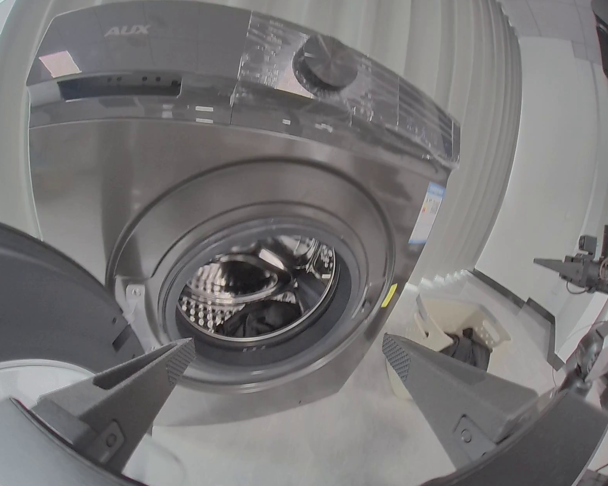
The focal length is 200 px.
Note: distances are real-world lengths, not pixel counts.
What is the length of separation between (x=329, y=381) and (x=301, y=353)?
220 millimetres

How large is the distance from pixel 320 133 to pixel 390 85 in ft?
0.394

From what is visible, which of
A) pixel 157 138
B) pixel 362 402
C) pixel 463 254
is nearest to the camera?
pixel 157 138

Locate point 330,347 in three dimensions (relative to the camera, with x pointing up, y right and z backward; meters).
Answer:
(-0.229, 0.060, -0.413)

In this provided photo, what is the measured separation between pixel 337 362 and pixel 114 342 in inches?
18.07

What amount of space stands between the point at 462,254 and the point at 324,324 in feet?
6.061

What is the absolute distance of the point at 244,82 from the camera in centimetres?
13.5

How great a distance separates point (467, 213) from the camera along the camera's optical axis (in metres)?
1.324

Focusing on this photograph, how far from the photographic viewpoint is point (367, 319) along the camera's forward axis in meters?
0.409

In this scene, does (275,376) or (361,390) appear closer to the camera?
(275,376)

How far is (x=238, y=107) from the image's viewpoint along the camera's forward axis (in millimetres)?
148

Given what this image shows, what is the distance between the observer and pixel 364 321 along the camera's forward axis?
1.347 feet

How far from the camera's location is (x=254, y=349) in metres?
0.392

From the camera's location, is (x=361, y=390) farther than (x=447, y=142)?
Yes

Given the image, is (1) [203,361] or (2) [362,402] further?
(2) [362,402]

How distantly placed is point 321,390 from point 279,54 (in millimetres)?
718

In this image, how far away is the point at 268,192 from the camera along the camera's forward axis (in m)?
0.207

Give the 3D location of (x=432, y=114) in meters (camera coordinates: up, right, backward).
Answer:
(0.186, 0.194, -0.240)

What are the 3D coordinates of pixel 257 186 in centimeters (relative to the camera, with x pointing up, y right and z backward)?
(5.8, -4.7, -20.0)

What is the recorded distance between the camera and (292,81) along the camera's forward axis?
150 mm

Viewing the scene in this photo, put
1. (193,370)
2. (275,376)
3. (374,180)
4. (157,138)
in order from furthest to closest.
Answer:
(275,376)
(193,370)
(374,180)
(157,138)

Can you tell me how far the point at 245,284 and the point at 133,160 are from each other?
574mm

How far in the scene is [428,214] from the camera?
329 millimetres
